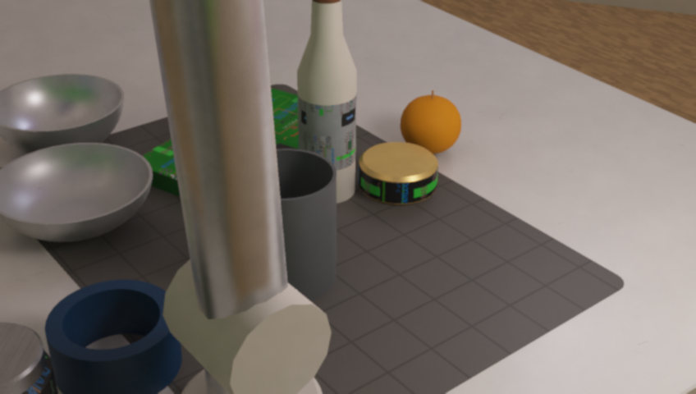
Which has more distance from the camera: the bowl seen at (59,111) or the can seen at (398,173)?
the bowl
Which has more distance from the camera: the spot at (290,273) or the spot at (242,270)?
the spot at (290,273)
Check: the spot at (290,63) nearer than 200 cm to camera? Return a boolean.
true
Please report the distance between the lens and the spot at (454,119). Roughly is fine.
104 cm
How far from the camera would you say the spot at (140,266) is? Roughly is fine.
88 cm
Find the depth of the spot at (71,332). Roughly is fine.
75 cm
